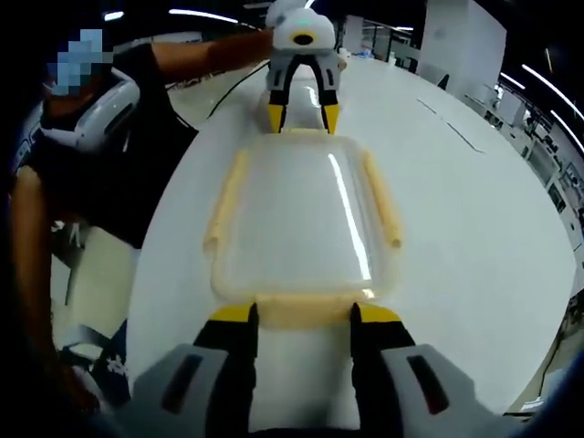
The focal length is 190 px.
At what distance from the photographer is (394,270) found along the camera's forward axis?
0.134 metres

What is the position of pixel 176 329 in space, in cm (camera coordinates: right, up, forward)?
(-9.4, -8.2, 10.6)

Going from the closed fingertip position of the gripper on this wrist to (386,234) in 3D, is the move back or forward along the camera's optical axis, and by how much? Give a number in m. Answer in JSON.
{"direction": "forward", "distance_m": 0.024}

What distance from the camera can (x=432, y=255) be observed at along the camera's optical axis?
142 mm

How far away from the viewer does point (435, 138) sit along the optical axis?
281mm

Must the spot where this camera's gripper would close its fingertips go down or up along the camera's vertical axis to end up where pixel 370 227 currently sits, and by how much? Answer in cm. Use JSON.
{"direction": "up", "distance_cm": 5.0}

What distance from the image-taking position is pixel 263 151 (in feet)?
0.729

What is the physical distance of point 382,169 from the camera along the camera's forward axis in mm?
209

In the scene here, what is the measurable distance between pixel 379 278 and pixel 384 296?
0.046 feet

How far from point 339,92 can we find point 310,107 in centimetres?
14.6

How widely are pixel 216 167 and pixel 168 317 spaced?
17.3 cm

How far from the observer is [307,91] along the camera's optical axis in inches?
15.28

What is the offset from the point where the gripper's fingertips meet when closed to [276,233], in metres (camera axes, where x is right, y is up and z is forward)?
(-0.032, 0.046, 0.027)

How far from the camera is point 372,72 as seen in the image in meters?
0.687

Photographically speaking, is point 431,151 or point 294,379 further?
point 431,151

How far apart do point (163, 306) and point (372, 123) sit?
0.374 metres

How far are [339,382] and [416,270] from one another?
10.5 cm

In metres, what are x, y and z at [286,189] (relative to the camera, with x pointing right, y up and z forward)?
(-0.015, 0.031, 0.183)

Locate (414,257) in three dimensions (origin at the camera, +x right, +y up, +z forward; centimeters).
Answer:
(9.6, -3.1, 14.2)

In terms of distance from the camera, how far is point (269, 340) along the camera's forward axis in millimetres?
108

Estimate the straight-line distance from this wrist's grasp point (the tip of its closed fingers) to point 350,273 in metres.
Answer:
0.031

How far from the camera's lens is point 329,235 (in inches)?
6.03

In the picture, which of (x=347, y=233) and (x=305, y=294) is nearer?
(x=305, y=294)

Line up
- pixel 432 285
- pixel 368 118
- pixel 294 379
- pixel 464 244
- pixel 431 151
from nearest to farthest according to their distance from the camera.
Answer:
pixel 294 379 < pixel 432 285 < pixel 464 244 < pixel 431 151 < pixel 368 118

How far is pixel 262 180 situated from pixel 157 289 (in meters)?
0.147

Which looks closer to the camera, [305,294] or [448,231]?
[305,294]

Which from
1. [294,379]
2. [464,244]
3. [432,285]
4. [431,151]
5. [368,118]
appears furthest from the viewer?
[368,118]
